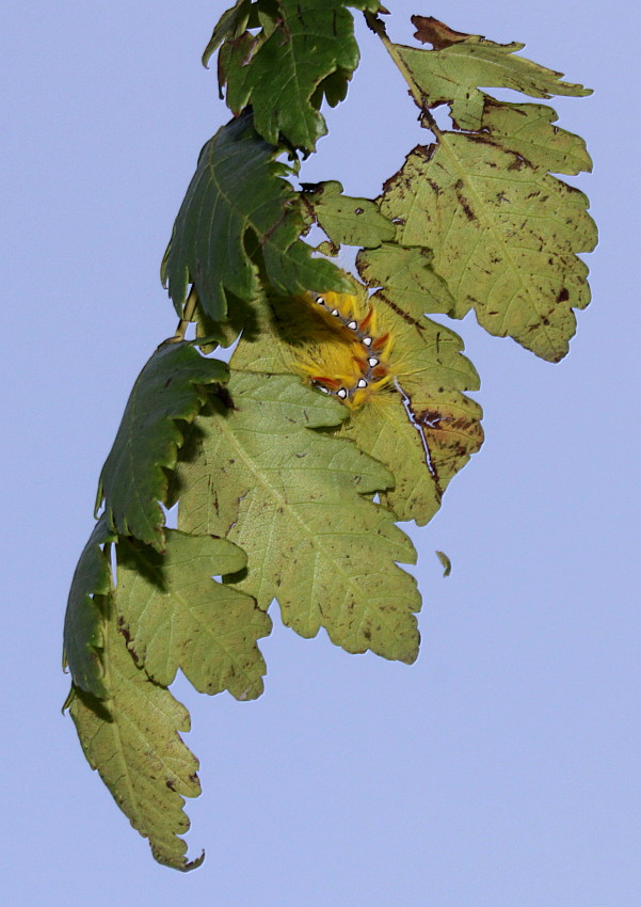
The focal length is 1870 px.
<question>Give your best guess for how wide the green leaf at 302,514 is.
[1] 70mm
[2] 40mm
[3] 23mm</question>
<answer>[2] 40mm</answer>
<question>wondering how long the green leaf at 302,514 is
[1] 16mm
[2] 8mm
[3] 34mm
[4] 70mm</question>
<answer>[4] 70mm</answer>
